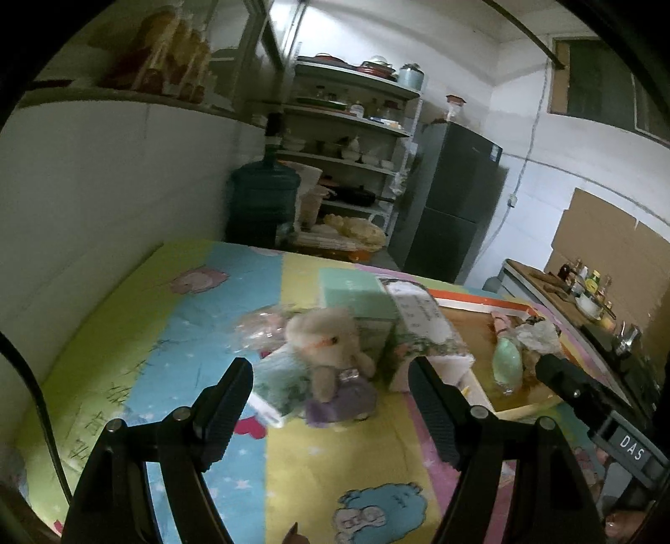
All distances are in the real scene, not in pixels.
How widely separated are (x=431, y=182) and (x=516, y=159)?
900mm

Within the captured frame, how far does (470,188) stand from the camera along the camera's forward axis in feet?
5.67

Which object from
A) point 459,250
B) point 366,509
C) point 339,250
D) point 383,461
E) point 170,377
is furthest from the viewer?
point 459,250

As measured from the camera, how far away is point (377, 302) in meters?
0.25

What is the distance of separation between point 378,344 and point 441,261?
2094 millimetres

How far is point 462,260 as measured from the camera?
214.4 cm

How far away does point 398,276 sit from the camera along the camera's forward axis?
0.48 meters

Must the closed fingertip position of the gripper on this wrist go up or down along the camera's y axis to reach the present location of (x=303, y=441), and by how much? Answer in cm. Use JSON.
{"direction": "down", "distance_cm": 8.4}

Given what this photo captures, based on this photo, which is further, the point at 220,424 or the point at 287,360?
the point at 287,360

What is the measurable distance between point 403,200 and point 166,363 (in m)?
2.31

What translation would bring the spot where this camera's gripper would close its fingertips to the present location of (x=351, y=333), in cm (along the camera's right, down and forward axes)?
(1.4, -0.5, 5.4)

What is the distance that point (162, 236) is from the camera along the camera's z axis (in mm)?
425

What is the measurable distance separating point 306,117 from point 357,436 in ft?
7.17

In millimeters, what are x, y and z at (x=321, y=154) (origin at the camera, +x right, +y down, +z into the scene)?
(-83, -1077, 1805)

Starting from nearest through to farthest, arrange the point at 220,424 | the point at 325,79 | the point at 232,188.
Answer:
the point at 220,424, the point at 232,188, the point at 325,79

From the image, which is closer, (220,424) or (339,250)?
(220,424)

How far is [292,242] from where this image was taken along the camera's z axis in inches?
39.82

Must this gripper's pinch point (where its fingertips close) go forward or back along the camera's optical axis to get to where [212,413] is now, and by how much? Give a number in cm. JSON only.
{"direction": "back", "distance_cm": 6.0}

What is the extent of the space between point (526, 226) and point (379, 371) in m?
2.02

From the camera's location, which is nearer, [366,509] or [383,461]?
[366,509]

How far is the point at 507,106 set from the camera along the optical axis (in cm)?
151.4

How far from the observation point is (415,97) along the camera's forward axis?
1.54 metres

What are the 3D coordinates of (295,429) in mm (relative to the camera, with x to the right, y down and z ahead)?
(-30, 112, 188)

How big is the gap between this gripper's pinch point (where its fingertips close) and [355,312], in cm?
10.2

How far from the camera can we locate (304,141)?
5.515 ft

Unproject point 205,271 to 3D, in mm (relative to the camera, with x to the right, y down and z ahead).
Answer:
(-191, -31, 353)

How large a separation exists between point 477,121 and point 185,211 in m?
2.74
